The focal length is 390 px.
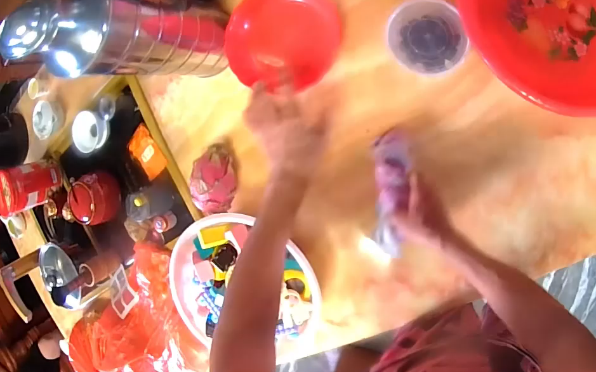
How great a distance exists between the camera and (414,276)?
63.5 centimetres

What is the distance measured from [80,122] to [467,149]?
2.479 feet

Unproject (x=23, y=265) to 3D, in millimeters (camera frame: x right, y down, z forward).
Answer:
(-711, 157, 807)

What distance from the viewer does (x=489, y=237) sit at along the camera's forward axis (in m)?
0.576

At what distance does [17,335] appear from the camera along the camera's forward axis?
143.5cm

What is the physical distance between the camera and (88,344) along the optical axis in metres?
0.814

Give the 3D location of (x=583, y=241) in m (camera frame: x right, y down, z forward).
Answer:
(0.474, 0.073, 0.522)

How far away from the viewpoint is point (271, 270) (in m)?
0.426

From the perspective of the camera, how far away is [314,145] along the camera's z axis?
47.3 cm

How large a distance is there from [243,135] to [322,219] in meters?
0.204

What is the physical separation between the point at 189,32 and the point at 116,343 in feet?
2.236

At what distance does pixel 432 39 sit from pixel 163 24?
0.351 metres

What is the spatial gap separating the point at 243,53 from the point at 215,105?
115 millimetres

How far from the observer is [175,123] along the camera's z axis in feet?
2.350

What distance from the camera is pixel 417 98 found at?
0.570 m

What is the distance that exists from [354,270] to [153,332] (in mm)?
468

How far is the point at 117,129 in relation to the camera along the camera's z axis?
77.3 cm

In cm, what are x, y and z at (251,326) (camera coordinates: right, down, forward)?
(-5.1, 14.3, 38.5)
